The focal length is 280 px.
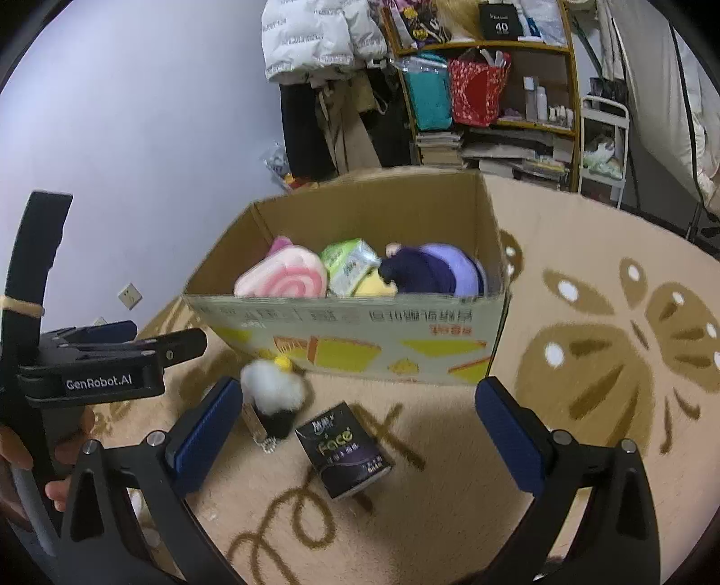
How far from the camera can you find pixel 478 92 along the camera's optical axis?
684 millimetres

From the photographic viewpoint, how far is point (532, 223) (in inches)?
12.41

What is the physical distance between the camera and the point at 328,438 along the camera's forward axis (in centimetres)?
18.2

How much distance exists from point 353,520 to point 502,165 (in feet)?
3.835

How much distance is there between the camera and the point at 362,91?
0.918 metres

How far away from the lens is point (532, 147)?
81.3cm

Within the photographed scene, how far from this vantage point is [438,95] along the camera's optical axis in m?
0.780

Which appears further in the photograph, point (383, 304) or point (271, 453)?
point (271, 453)

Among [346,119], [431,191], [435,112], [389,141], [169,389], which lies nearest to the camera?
[431,191]

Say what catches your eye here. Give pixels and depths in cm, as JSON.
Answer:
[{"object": "cardboard box", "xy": [351, 333], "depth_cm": 17.4}, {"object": "purple-haired doll", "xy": [432, 270], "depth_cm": 15.2}, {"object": "small white fluffy toy", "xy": [274, 386], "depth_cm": 19.8}, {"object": "dark tissue pack", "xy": [344, 450], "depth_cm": 17.3}, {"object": "green tissue pack", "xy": [349, 263], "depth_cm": 24.2}, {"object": "pink swirl cushion", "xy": [281, 278], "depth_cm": 20.9}]

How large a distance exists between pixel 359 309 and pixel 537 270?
0.226 m

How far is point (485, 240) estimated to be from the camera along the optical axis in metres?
0.197

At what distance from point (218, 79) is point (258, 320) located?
1269mm

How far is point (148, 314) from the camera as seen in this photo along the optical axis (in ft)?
3.133

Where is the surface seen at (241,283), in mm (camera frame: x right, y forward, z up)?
(-102, 227, 13)

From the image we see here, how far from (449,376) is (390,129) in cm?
118.2

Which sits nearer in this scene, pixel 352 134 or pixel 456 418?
pixel 456 418

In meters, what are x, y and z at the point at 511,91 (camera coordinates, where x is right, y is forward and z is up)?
(0.597, 0.734, 0.812)
